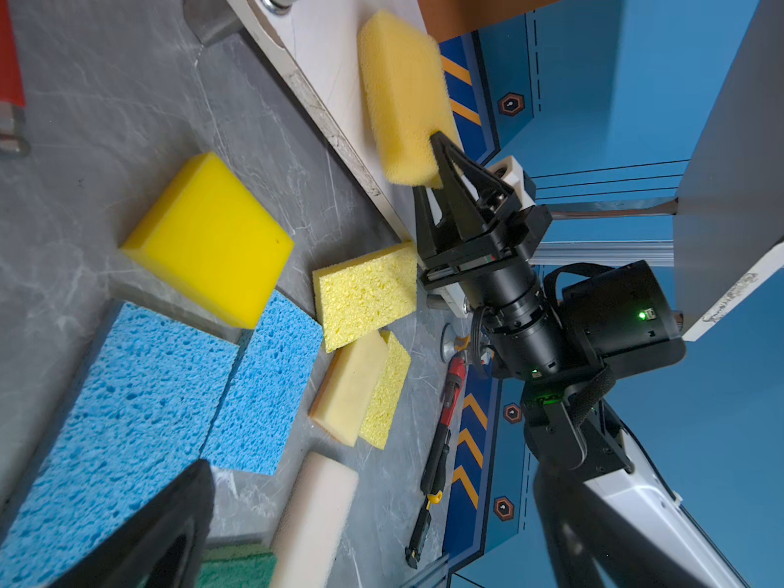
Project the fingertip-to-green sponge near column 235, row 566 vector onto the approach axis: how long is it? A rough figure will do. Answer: 7 centimeters
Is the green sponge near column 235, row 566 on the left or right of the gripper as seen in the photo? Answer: Left
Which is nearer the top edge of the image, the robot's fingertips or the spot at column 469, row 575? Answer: The robot's fingertips
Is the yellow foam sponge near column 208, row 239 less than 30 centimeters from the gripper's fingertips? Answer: Yes
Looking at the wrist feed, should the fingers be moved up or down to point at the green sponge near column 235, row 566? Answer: Down
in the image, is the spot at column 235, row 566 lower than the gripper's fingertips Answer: Yes
